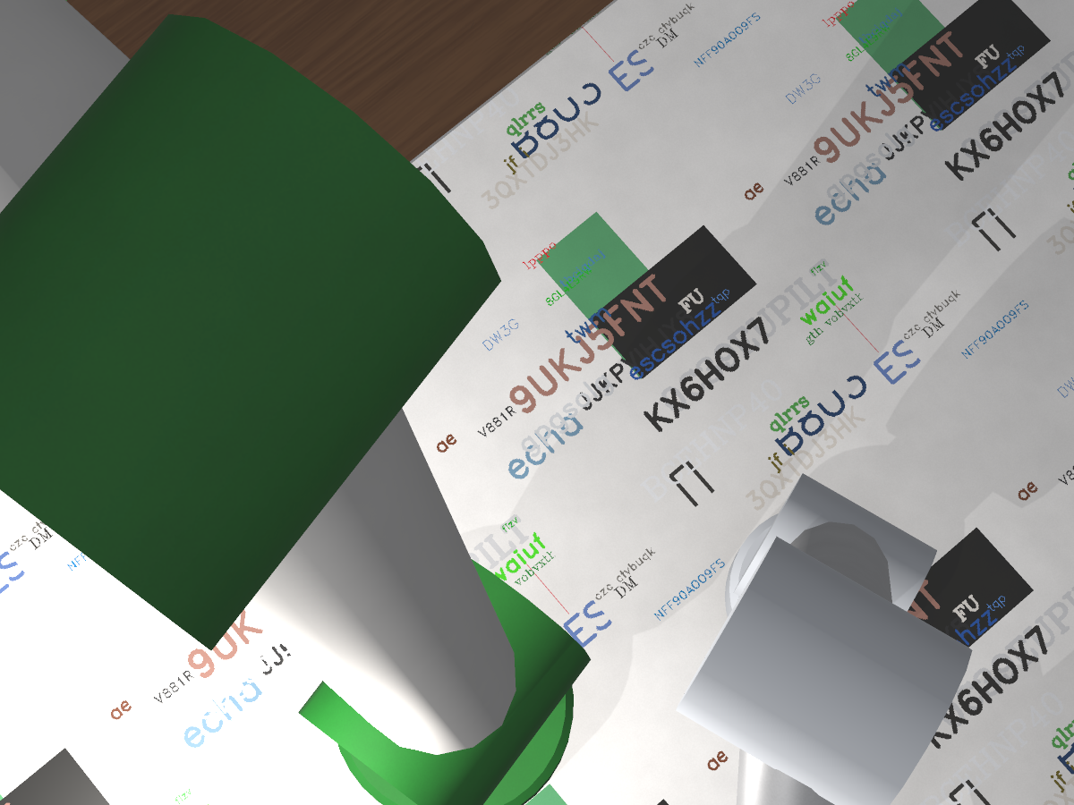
point (432, 436) distance from viewpoint (centimetres): 111.2
distance from camera to point (205, 573) (centimetres): 41.7
depth reading for point (217, 522) (centimetres): 41.5
distance camera to point (448, 48) (centimetres): 185.3
est. distance point (581, 686) to point (432, 436) (centimetres): 15.2
point (217, 522) → point (205, 573) length (centimetres): 1.1
